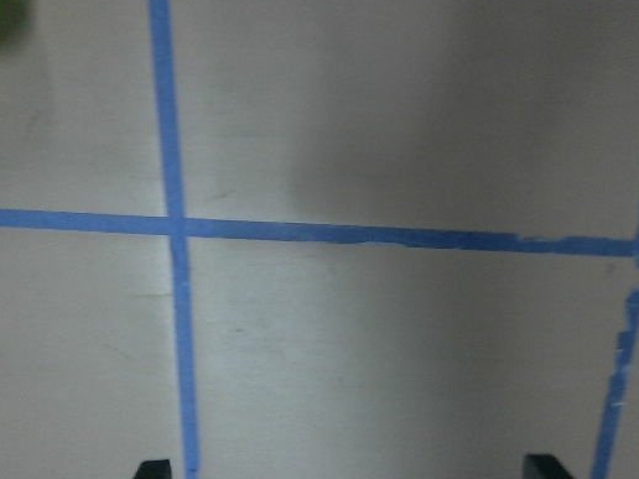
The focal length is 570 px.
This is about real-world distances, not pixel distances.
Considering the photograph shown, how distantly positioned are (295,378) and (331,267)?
7.0 centimetres

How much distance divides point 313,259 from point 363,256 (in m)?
0.026

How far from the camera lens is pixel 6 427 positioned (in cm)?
33.7

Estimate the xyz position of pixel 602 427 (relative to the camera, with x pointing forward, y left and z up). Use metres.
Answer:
(0.328, -0.161, -0.107)

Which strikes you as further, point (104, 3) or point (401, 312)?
point (401, 312)

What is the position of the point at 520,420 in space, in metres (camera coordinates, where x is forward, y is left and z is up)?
(0.327, -0.114, -0.103)

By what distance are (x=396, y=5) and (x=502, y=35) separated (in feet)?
0.165

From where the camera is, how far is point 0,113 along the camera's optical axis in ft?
0.931

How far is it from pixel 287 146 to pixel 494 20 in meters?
0.111

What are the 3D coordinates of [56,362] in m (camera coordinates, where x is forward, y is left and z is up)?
(0.323, 0.151, -0.071)

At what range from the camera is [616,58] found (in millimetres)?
272

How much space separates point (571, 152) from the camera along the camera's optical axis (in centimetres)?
28.4

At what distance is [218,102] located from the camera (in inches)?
11.05

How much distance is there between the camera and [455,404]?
325 mm

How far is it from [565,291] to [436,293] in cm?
6.6

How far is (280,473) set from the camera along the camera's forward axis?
34.2 cm

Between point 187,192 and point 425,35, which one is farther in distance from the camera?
point 187,192

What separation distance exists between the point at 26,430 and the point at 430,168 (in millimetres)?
280

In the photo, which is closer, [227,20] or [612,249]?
[227,20]

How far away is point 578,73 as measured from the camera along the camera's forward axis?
274 mm

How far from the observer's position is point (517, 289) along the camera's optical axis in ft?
0.999
